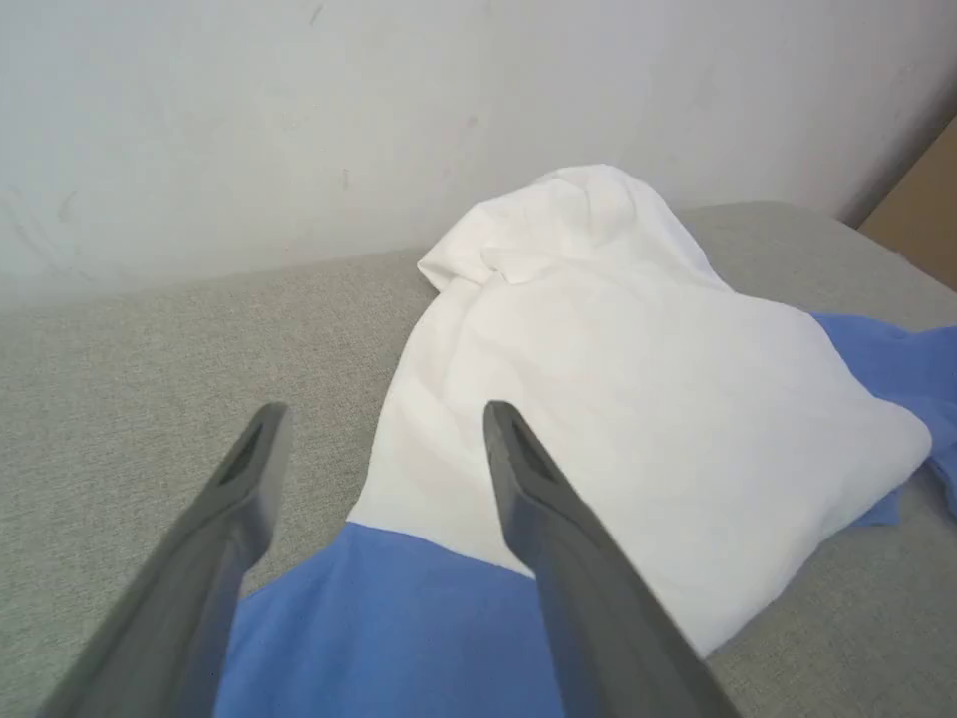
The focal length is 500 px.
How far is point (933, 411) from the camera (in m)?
0.265
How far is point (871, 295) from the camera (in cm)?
41.9
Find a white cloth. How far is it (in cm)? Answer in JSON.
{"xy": [721, 440], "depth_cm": 24.2}
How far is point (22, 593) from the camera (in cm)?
17.0
